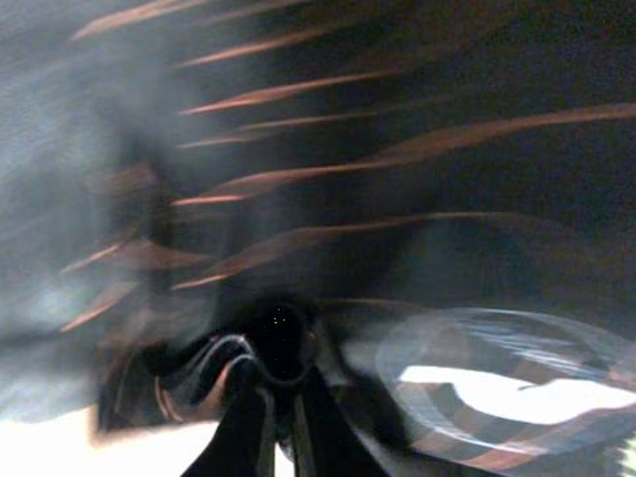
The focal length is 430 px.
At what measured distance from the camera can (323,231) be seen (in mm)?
89

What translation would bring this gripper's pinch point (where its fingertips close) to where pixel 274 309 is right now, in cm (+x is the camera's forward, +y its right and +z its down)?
(0.2, -0.1, -1.8)

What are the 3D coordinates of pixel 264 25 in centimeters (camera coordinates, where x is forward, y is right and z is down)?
(6.9, -0.9, -3.4)

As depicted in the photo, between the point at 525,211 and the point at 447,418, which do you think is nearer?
the point at 525,211

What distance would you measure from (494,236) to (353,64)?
1.66 inches

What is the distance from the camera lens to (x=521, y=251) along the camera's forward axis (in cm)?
8.6

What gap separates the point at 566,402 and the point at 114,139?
0.109m

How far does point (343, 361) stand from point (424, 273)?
0.028 m

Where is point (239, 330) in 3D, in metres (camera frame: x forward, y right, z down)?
(0.097, -0.018, 0.021)

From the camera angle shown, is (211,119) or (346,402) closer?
(211,119)

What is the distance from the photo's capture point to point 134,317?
0.328 ft

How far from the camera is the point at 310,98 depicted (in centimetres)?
7.6

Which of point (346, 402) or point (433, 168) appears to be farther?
point (346, 402)

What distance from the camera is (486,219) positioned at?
0.084 meters

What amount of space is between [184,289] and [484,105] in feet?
0.232

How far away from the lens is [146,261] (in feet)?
0.308

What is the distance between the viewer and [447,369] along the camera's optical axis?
9.9 cm

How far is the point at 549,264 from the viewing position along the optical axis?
8.6cm

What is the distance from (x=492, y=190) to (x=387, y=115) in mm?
24

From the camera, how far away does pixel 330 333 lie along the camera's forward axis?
0.099m

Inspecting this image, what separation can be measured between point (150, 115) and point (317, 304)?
52 mm

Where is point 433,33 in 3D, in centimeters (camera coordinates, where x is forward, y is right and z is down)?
(6.8, 1.8, -3.2)

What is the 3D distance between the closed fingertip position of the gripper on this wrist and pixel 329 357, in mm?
14

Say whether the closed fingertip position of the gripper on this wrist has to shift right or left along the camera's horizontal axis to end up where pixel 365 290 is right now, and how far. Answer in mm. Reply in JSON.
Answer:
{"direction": "right", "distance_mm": 18}
